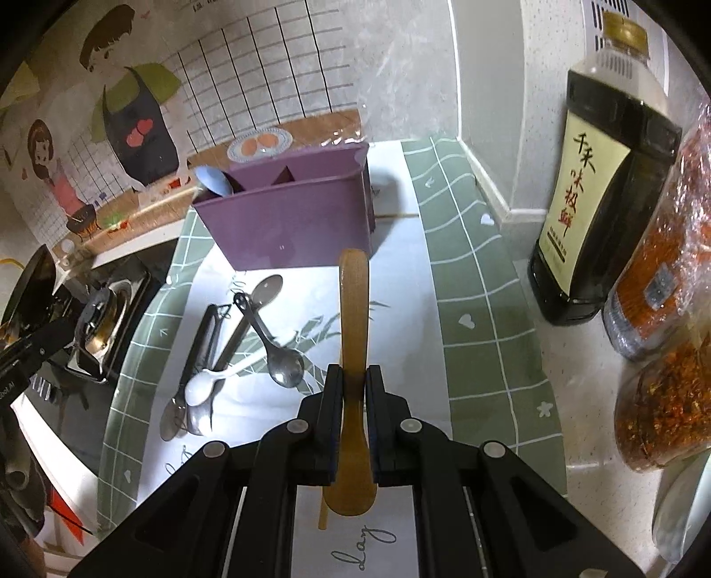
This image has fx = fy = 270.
- Who's closer to the camera, the spot at pixel 377,212 or the spot at pixel 276,218?
[A] the spot at pixel 276,218 [B] the spot at pixel 377,212
- [A] the spot at pixel 276,218
- Between the spot at pixel 522,327 and the spot at pixel 192,142, what's the distance?
[A] 13 in [B] 21 in [C] 5 in [D] 8 in
- [B] 21 in
- which is deeper the spot at pixel 192,142 or the spot at pixel 256,336
[A] the spot at pixel 192,142 [B] the spot at pixel 256,336
- [A] the spot at pixel 192,142
- The spot at pixel 530,480 — depth?
[A] 3 in [B] 2 in
- [B] 2 in
